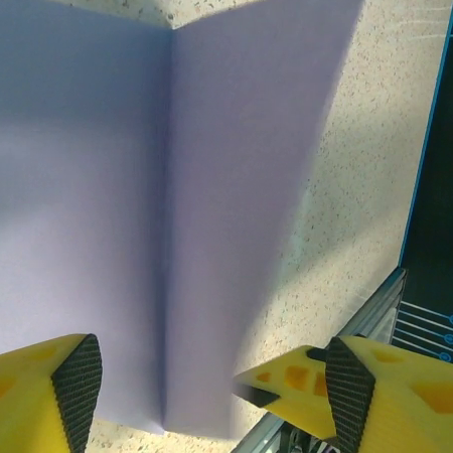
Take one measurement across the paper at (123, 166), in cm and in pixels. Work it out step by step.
Actual span ≈ 17.2 cm
Opposite edges: (119, 422), (126, 20)
Span in pixels = √((126 - 119)² + (422 - 20)²) = 402 px
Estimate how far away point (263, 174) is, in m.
0.23
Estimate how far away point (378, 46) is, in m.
0.33
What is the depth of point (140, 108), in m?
0.15
